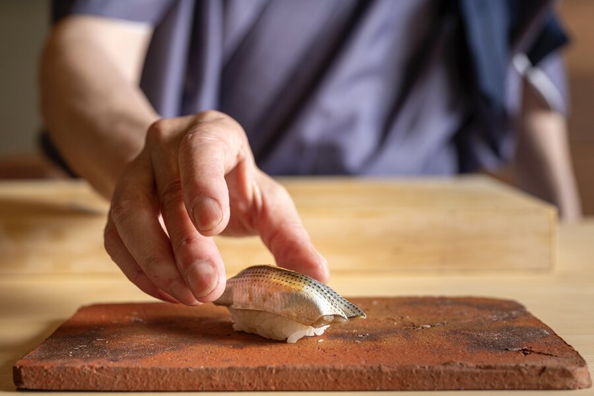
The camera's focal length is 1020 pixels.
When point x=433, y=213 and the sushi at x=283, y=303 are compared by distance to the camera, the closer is the sushi at x=283, y=303.
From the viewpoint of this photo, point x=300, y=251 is 20.9 in away.
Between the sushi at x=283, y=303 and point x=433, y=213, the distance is 8.2 in.
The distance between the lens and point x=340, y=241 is 26.3 in.
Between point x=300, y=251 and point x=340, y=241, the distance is 5.6 in.
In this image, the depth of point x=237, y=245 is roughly 26.0 in.
